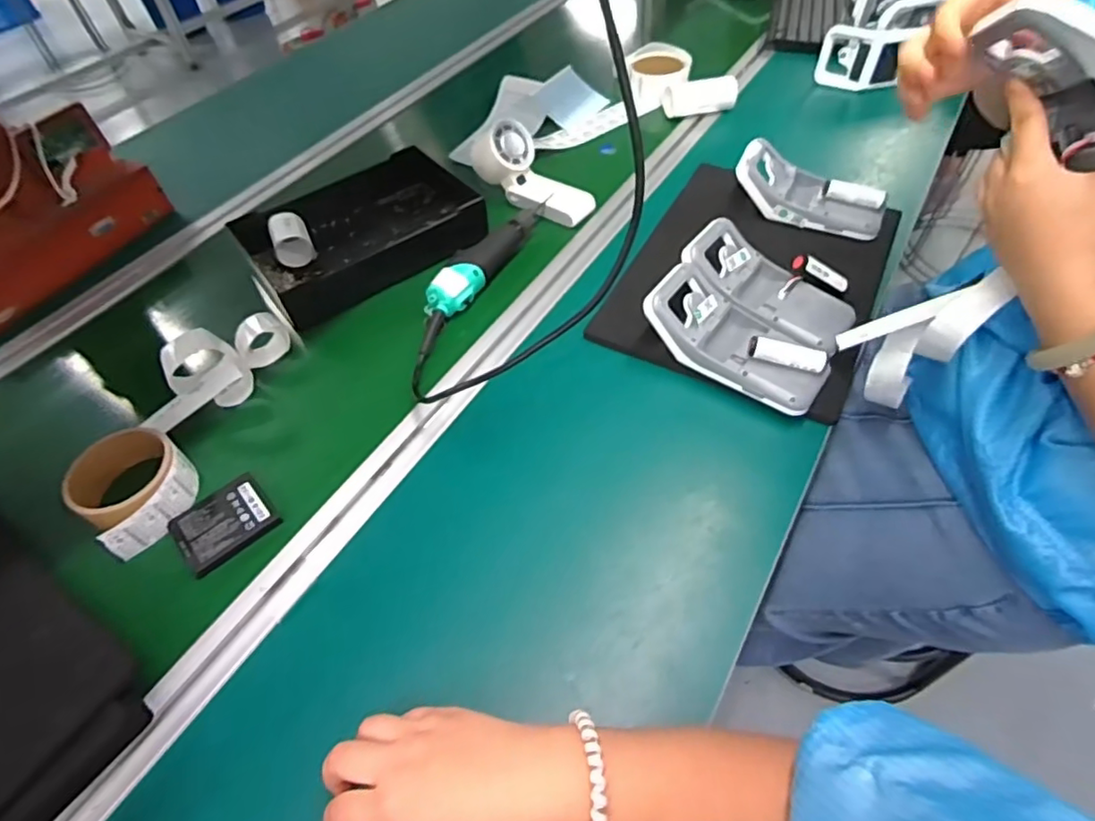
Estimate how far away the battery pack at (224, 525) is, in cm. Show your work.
Edges: (180, 552), (265, 496)
Actual size ≈ 8.5 cm
Size in pixels = √((265 - 180)² + (552 - 496)²) = 102 px
Focal length ≈ 590 px
Distance from the camera = focal length · actual size / size in pixels = 590 · 8.5 / 102 = 49.2 cm
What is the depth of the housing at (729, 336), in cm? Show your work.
Edges: (651, 291), (809, 407)
Actual size ≈ 18.3 cm
Size in pixels = √((809 - 651)² + (407 - 291)²) = 196 px
Distance from the camera = focal length · actual size / size in pixels = 590 · 18.3 / 196 = 55.1 cm
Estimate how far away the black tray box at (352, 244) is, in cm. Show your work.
Edges: (265, 279), (461, 180)
Actual size ≈ 26.5 cm
Size in pixels = √((461 - 265)² + (279 - 180)²) = 220 px
Distance from the camera = focal length · actual size / size in pixels = 590 · 26.5 / 220 = 71.1 cm
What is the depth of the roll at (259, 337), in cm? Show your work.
Edges: (239, 355), (284, 325)
Actual size ≈ 5.5 cm
Size in pixels = √((284 - 239)² + (355 - 325)²) = 54 px
Distance from the camera = focal length · actual size / size in pixels = 590 · 5.5 / 54 = 60.1 cm
